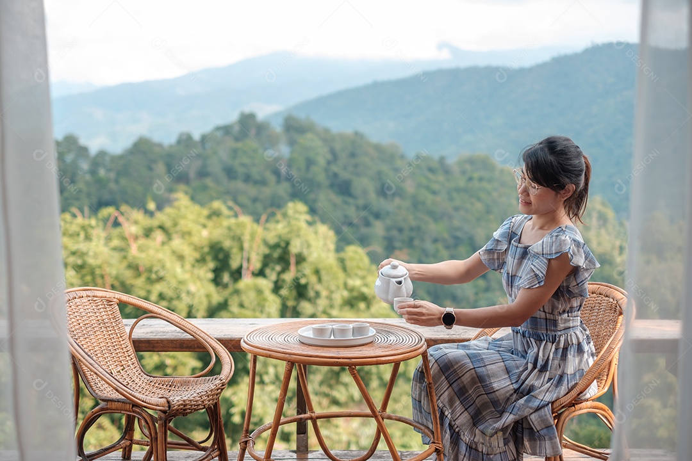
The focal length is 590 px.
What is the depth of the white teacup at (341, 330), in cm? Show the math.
Edges: (332, 331), (352, 331)
True size ~ 6.8 cm
Size in the image = 352 - 332 = 20 px
Distance from the camera = focal length * true size / size in the image = 590 * 6.8 / 20 = 200.6 cm
